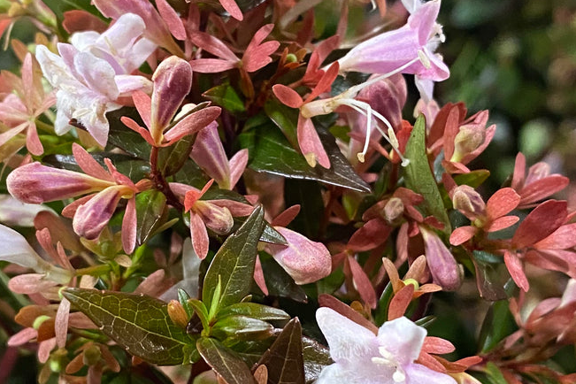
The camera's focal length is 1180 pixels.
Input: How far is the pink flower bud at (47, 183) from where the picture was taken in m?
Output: ~0.150 m
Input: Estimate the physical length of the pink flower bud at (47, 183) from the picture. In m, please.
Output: ~0.011 m
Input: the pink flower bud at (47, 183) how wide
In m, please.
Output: ~0.005 m
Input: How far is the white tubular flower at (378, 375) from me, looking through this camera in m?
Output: ~0.145 m
